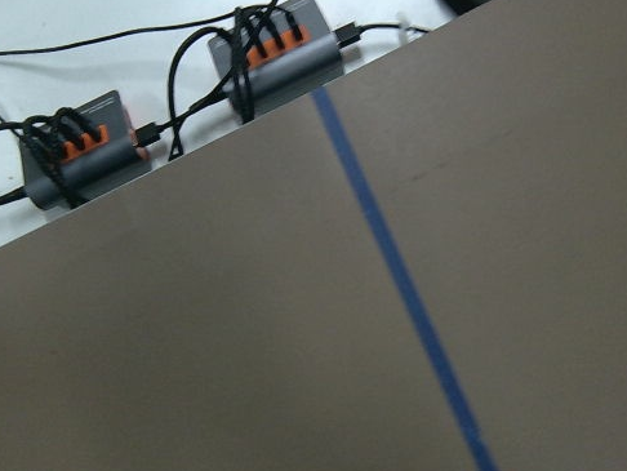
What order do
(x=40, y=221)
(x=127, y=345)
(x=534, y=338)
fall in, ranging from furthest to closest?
(x=40, y=221), (x=127, y=345), (x=534, y=338)

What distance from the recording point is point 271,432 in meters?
0.35

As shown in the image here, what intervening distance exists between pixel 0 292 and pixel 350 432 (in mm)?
237

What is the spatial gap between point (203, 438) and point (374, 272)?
0.14 meters

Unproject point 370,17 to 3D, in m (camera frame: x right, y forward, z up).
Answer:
(0.045, 0.458, 0.169)

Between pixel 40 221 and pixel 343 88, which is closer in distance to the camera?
pixel 343 88

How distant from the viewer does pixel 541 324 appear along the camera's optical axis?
0.34 meters

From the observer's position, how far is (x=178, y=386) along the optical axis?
0.36m

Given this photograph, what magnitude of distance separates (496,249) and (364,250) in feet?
0.25

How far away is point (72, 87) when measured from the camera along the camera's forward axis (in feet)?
1.59

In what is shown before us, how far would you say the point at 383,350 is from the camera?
35.2cm

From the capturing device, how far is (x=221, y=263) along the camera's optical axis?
0.37 metres

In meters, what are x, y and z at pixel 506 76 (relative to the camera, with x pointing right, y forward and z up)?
(0.118, 0.361, 0.097)

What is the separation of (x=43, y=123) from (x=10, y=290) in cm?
14.4

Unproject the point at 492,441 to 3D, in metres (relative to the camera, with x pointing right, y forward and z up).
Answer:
(0.101, 0.338, -0.116)

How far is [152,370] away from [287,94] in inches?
8.43

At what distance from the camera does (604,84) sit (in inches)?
13.93

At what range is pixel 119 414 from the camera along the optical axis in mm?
365

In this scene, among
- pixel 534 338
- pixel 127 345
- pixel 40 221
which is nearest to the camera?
pixel 534 338

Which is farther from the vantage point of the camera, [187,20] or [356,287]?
[187,20]

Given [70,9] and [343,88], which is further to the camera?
[70,9]

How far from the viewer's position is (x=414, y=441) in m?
0.34

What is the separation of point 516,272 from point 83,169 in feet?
1.01
